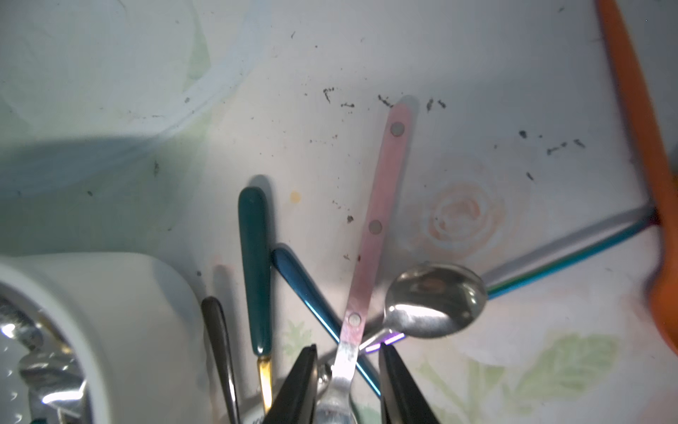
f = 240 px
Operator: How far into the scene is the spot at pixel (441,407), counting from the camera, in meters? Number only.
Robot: 0.135
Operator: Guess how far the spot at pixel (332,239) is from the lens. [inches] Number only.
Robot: 5.3
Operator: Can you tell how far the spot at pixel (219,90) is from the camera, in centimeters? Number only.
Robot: 13.7
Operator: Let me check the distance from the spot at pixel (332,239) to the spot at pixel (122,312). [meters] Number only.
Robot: 0.095
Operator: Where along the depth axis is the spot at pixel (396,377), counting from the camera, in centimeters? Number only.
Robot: 7.1
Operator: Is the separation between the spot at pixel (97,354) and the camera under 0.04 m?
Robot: No.
